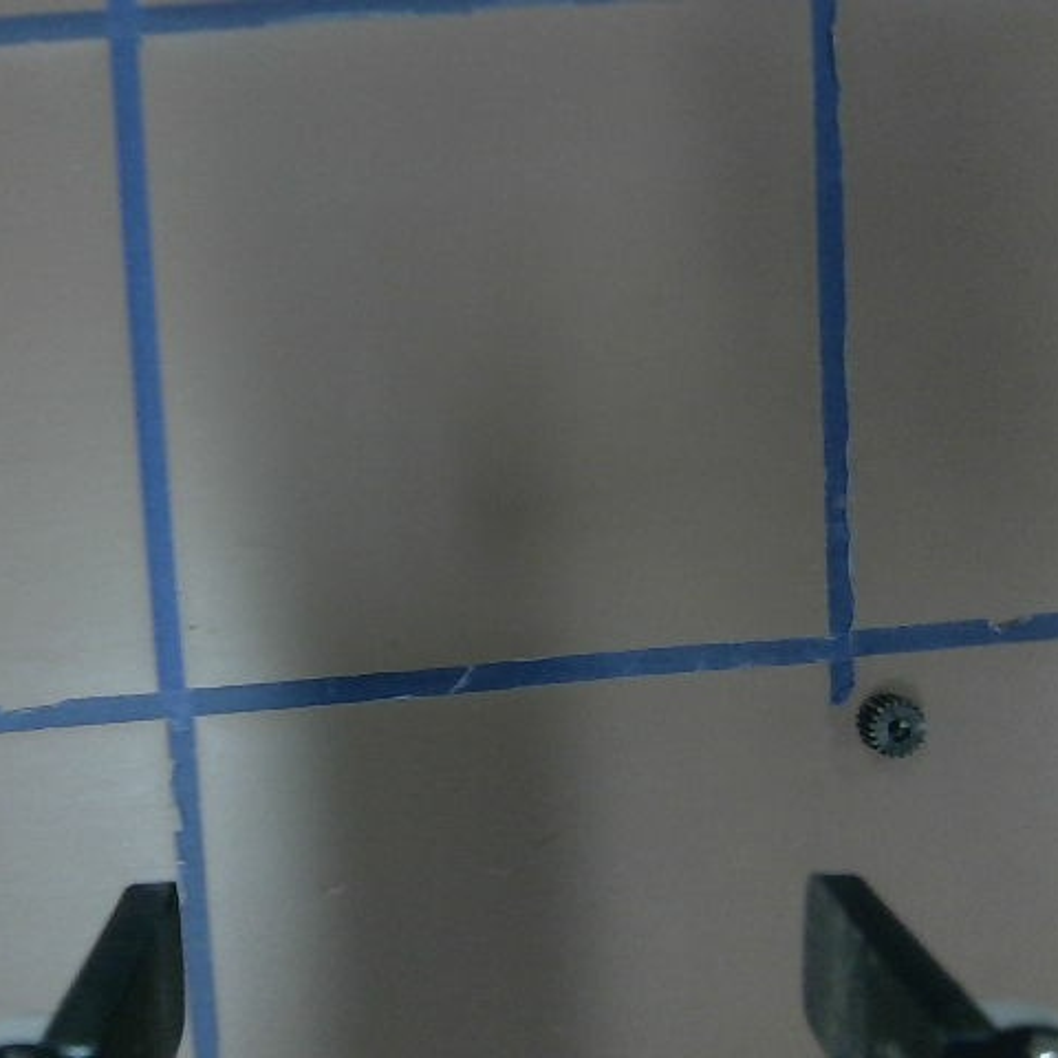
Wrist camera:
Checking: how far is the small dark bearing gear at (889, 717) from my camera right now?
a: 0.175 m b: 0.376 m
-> b
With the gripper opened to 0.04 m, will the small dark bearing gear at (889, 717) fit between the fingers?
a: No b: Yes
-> b
